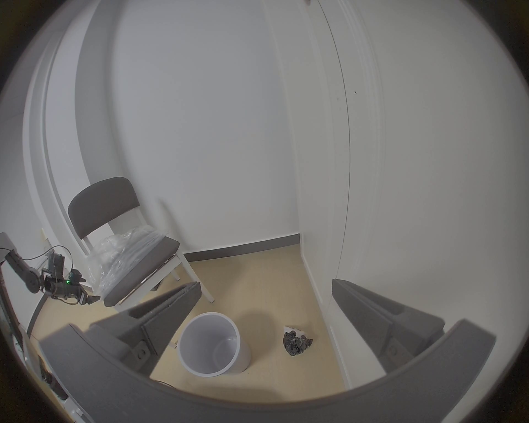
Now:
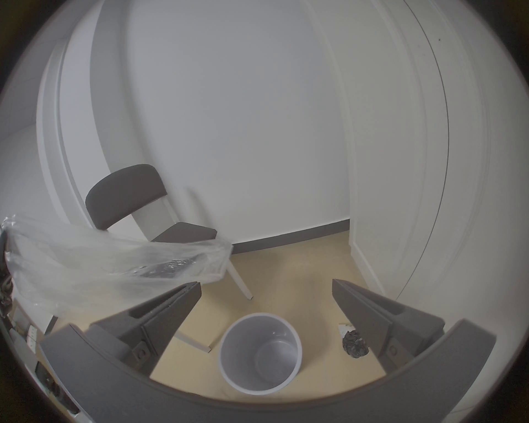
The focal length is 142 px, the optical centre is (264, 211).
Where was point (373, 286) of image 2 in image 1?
[316, 294]
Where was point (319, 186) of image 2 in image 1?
[276, 203]
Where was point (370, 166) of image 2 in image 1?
[306, 195]
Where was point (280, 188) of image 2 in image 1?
[241, 204]
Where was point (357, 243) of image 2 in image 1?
[304, 256]
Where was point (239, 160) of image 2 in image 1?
[205, 178]
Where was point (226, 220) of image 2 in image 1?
[193, 229]
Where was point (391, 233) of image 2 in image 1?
[319, 253]
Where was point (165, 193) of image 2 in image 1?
[138, 204]
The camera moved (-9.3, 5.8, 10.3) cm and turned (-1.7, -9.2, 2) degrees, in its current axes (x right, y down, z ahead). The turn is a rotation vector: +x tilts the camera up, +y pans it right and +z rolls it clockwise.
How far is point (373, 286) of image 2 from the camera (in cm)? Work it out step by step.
Match in image 1: (316, 294)
Lens distortion: too large to triangulate
Estimated depth ≈ 44.0 cm
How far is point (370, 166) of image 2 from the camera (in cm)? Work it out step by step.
Match in image 1: (306, 195)
Lens distortion: too large to triangulate
Estimated depth ≈ 35.1 cm
